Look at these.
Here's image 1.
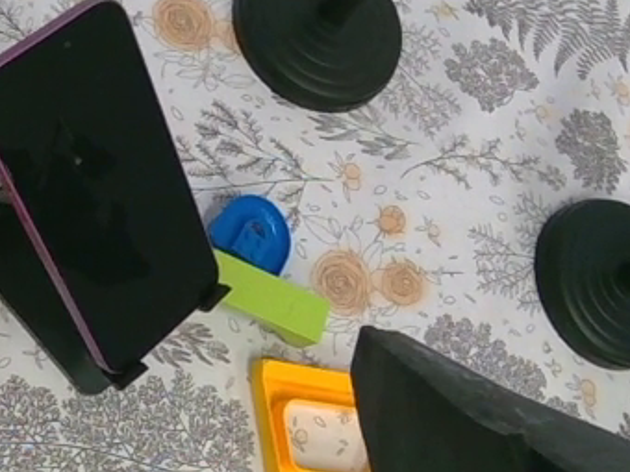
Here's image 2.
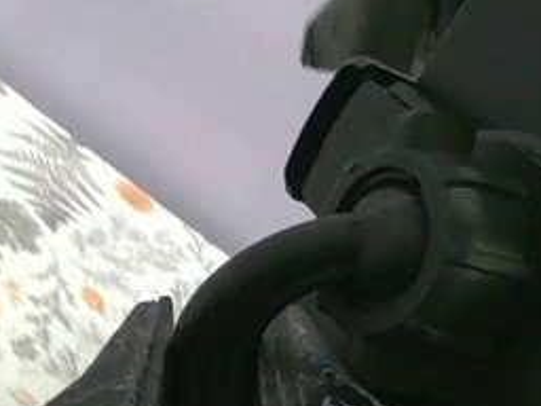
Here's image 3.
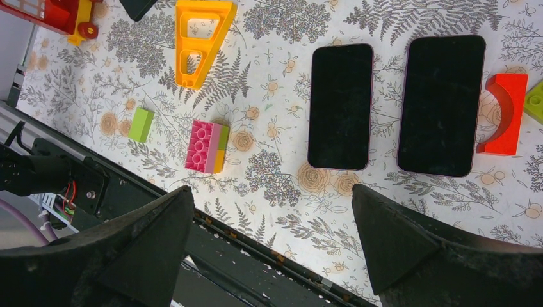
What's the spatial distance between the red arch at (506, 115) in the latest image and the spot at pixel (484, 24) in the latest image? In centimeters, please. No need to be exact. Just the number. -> 10
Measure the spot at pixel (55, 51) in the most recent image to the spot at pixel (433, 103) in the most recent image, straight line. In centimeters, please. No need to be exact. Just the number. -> 64
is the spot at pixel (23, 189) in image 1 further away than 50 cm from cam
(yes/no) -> No.
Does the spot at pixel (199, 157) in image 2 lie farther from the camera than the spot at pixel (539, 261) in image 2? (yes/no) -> Yes.
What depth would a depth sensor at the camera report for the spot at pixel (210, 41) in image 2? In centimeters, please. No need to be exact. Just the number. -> 78
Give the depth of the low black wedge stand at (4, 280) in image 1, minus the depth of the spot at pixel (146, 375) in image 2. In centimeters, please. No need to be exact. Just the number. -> 27
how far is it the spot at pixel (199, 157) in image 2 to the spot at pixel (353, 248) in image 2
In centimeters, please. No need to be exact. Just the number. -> 71
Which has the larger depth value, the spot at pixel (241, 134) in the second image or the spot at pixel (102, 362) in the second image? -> spot at pixel (241, 134) in the second image
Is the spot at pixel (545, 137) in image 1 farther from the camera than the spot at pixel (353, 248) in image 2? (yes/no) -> Yes.
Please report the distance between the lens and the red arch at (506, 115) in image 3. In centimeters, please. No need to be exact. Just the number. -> 27
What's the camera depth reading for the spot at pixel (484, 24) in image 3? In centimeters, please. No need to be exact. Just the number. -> 28
